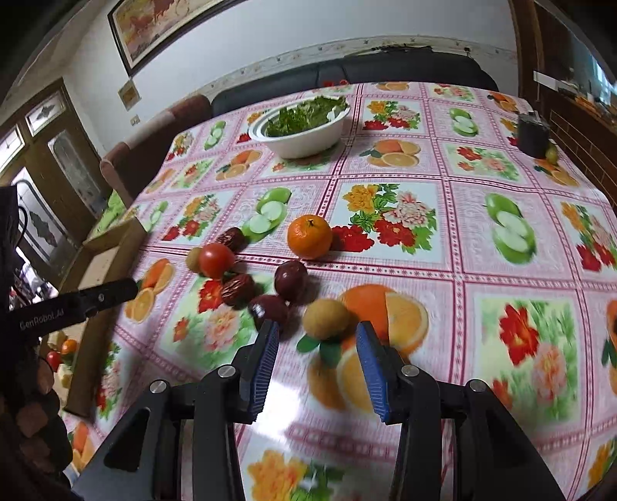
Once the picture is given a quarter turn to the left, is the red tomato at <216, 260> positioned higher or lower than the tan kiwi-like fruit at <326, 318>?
Lower.
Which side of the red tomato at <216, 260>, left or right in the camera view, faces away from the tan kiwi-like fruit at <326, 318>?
Left.
